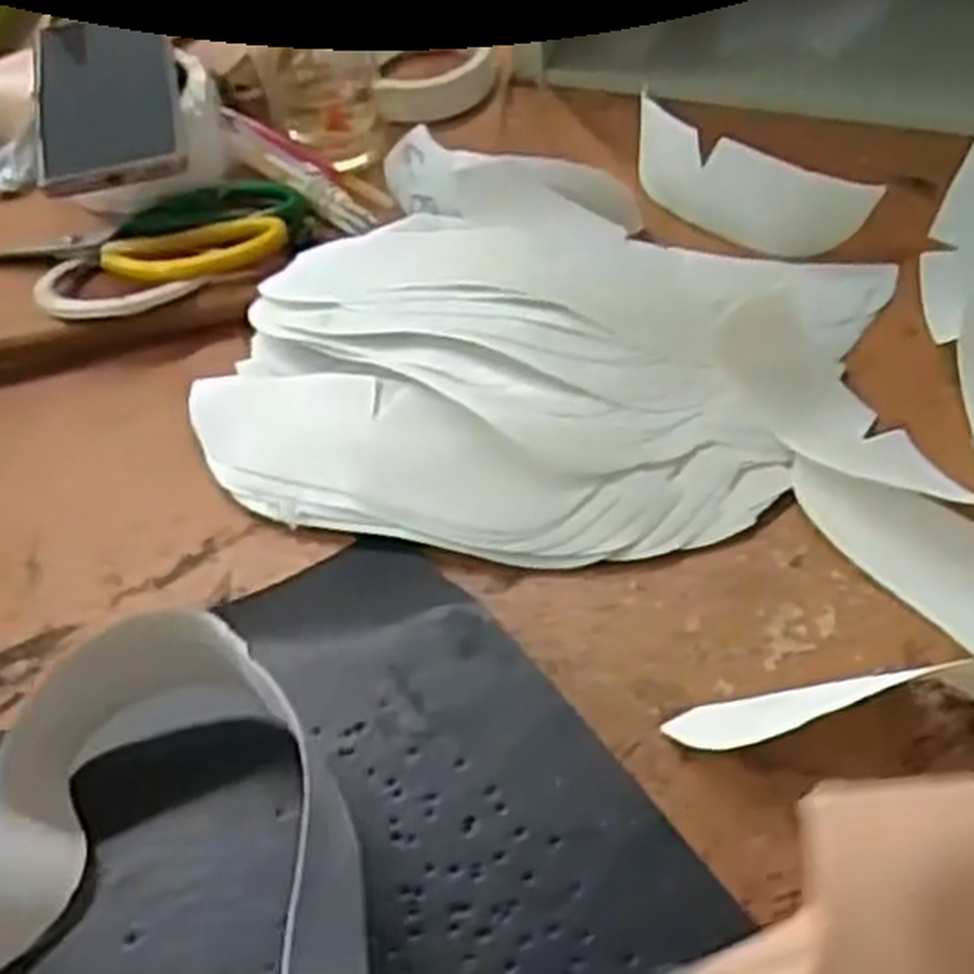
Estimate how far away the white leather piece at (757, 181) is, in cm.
62.7
